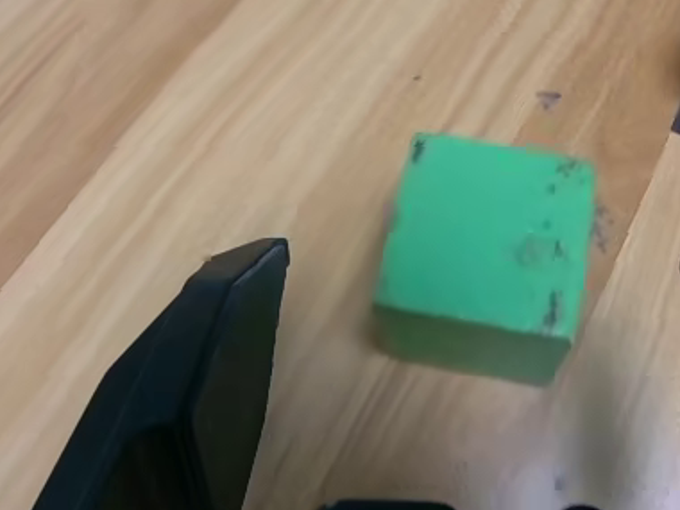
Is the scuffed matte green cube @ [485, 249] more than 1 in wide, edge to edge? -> Yes
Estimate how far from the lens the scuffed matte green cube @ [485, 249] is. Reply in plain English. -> Maybe 5.5 in.
